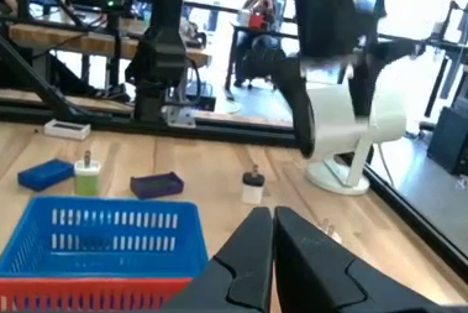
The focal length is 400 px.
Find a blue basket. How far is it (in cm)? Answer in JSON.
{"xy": [83, 236], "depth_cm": 38.8}
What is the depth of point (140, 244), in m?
0.40
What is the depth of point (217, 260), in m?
0.07
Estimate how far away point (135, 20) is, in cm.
182.6
